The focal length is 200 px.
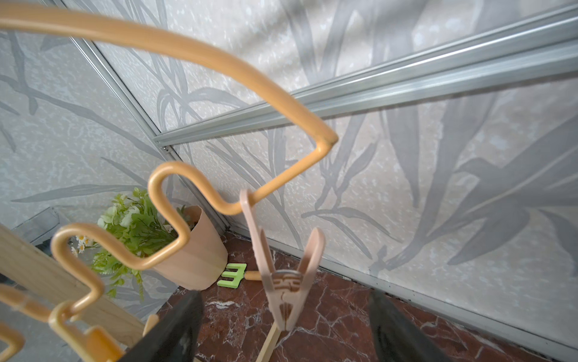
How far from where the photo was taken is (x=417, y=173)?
0.27 metres

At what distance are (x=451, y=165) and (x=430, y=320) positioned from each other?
27.3 centimetres

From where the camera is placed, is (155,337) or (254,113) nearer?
(155,337)

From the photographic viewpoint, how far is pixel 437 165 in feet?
0.82

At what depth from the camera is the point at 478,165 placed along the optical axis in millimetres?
226

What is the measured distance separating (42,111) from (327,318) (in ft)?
2.63

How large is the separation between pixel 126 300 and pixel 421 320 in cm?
79.1

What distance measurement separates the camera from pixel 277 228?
2.011ft

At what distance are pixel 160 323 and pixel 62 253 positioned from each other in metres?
0.06

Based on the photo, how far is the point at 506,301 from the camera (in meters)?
0.31

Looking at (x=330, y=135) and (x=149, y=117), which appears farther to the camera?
(x=149, y=117)

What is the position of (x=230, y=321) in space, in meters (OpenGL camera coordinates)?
(-0.148, -0.328, -0.503)

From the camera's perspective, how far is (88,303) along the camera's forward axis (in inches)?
3.71

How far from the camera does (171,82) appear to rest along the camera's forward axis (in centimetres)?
44.1

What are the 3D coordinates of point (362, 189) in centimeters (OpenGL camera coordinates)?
(11.9, -1.3, -33.6)

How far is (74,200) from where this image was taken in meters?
0.52

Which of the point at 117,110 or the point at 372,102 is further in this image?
the point at 117,110
